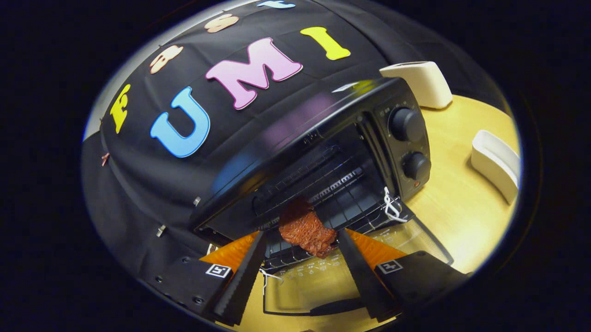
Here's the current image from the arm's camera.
(1) Q: distance between the point at column 210, row 98 and the point at column 203, row 87?
(A) 16.5 cm (B) 8.5 cm
Solution: B
(2) How far away does the point at column 394, row 170 sit from the point where this was shot?
(A) 28.2 cm (B) 13.9 cm (C) 3.3 cm (D) 6.8 cm
Solution: B
(3) I'd like to know which is nearer the camera: the point at column 203, row 87 or the point at column 244, row 173.
(A) the point at column 203, row 87 (B) the point at column 244, row 173
Solution: B
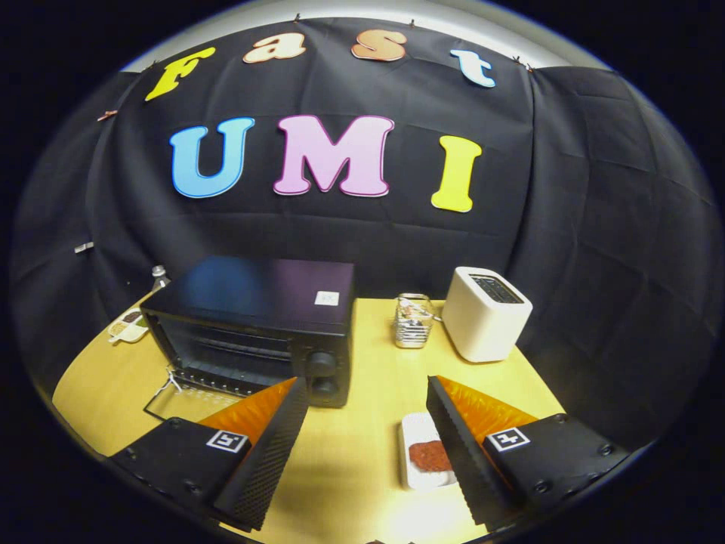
(4) Q: distance between the black toaster oven at column 254, row 332 and the small metal basket at column 414, row 321?
(A) 22.0 cm (B) 33.4 cm (C) 9.5 cm (D) 14.5 cm
Solution: B
(5) How far away does the yellow wooden table at column 367, row 355 sit from the point where this was shot?
(A) 211.2 cm (B) 99.4 cm (C) 46.8 cm
Solution: C
(6) I'd like to know which is nearer the camera: the small white tray at column 414, row 434 or the bottle at column 158, row 276.
(A) the small white tray (B) the bottle
Solution: A
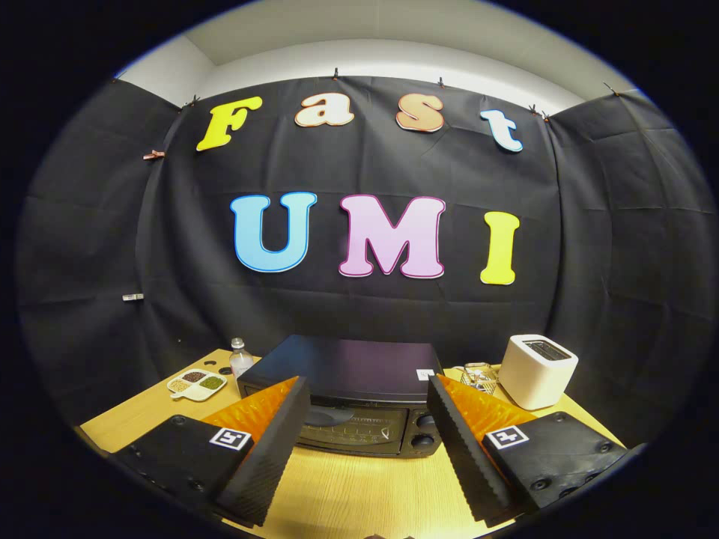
(7) Q: distance between the white toaster at column 537, row 370 and the toaster oven at column 350, row 397?
(A) 179.5 cm (B) 86.0 cm (C) 41.2 cm
Solution: C
(8) How far away does the toaster oven at column 350, row 397 sit from the point where this was shot?
(A) 43.9 cm (B) 18.1 cm (C) 28.2 cm (D) 11.6 cm
Solution: C
(9) I'd like to know which is nearer the camera: the white toaster at column 537, row 370 or the divided white dish at column 197, row 383.
(A) the white toaster (B) the divided white dish
Solution: A
